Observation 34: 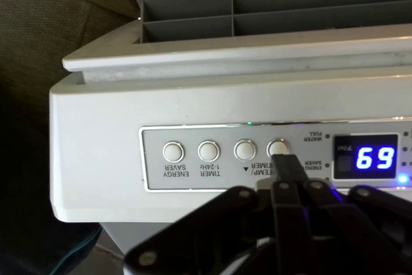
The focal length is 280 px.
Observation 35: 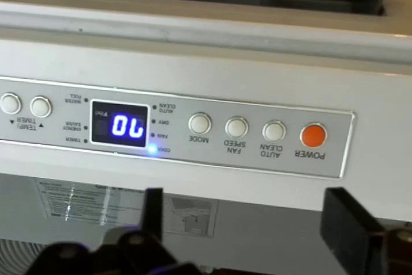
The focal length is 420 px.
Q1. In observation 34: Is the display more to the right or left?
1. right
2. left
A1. 1

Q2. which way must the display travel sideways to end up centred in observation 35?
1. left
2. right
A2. 2

